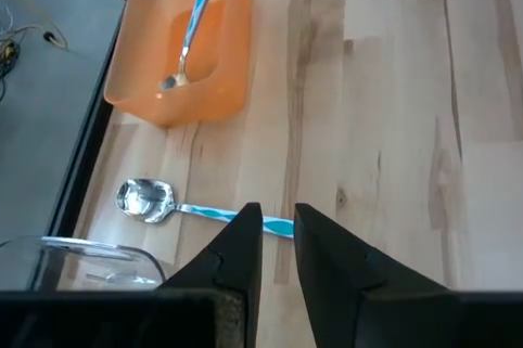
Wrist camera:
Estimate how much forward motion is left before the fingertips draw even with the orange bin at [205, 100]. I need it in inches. 8.6
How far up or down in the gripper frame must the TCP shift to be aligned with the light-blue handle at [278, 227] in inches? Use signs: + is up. -3.5
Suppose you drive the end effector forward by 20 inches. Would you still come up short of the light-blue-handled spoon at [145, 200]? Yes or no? No.
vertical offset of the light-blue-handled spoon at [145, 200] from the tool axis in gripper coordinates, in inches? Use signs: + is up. -3.7
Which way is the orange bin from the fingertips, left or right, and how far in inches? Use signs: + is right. -1.9
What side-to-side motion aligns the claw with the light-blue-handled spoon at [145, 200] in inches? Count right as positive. -4.0
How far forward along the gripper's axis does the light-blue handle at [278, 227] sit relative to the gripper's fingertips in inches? 5.5
